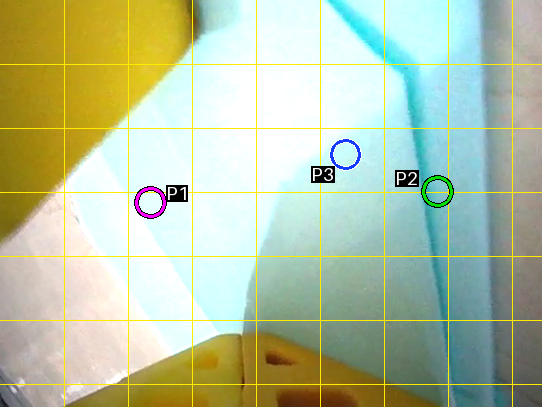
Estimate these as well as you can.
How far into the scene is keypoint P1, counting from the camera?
97 millimetres

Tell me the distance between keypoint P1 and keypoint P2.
58 millimetres

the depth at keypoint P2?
57 millimetres

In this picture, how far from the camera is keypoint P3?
63 millimetres

